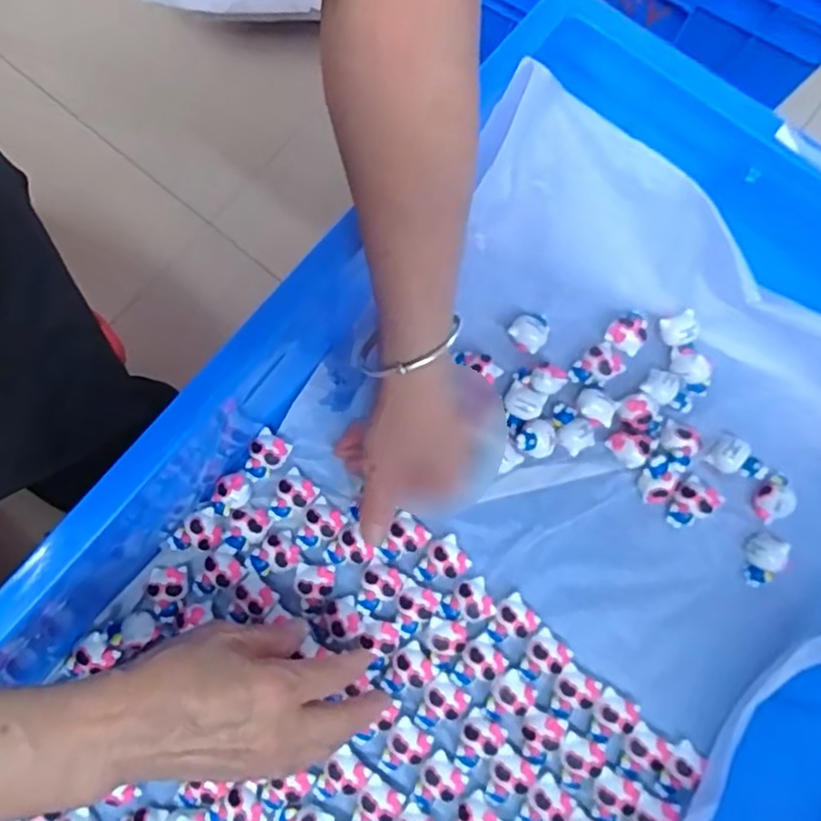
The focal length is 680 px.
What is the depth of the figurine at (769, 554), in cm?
44.5
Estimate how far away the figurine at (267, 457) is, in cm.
46.3
